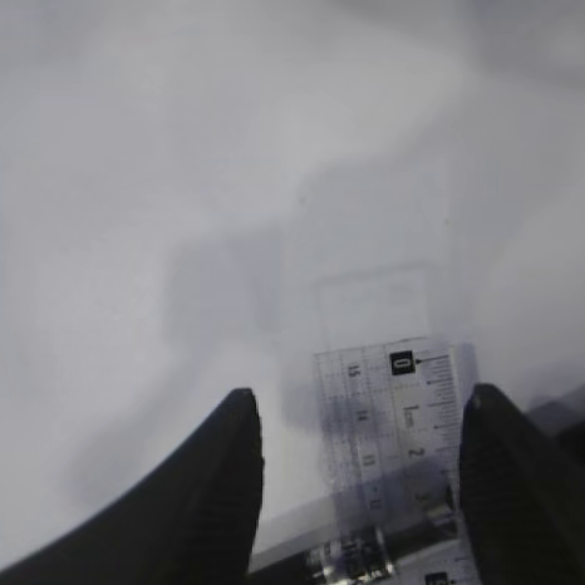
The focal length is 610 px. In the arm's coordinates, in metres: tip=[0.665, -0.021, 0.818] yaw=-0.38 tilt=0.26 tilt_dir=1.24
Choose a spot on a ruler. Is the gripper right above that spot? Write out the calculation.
Ruler: at (391, 398)
Spot straight below the gripper: (357, 363)
Error right in the image ≈ 0.008 m
Error up in the image ≈ -0.007 m
Image right, in the arm's axes = (cos(yaw), sin(yaw)) = (cos(-0.38), sin(-0.38)) = (0.929, -0.371)
Image up, in the arm's axes = (-sin(yaw), cos(yaw)) = (0.371, 0.929)
Move = error right · image right + error up · image up = 0.008 · (0.929, -0.371) + (-0.007) · (0.371, 0.929) = (0.005, -0.009) m
New position = tip + move = (0.665, -0.021) + (0.005, -0.009) = (0.670, -0.030) m
Length of the move = √(0.005² + (-0.009)²) = 0.010 m
Lined up (within 0.02 m)? 0.010 < 0.02, so yes
